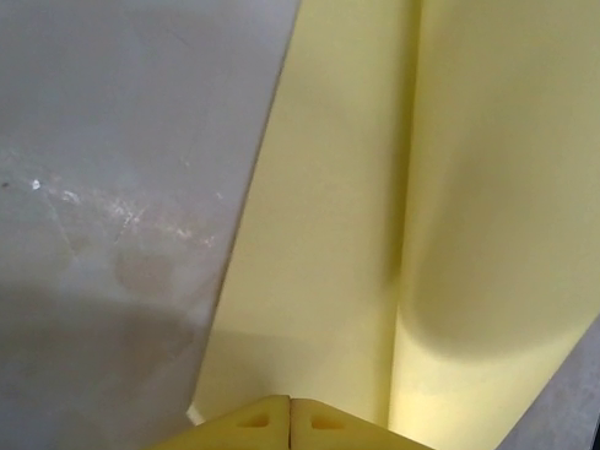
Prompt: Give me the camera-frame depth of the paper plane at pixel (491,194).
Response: Its depth is about 0.100 meters.

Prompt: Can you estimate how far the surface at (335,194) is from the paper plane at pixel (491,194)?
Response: Close to 0.033 meters.

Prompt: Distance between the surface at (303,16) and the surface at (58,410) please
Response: 0.072 meters

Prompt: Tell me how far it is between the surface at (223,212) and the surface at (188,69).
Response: It comes to 0.023 meters.

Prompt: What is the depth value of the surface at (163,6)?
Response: Roughly 0.065 meters.

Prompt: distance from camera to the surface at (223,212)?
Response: The camera is 0.079 meters from the surface at (223,212).

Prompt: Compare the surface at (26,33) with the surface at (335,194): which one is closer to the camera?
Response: The surface at (26,33) is closer.

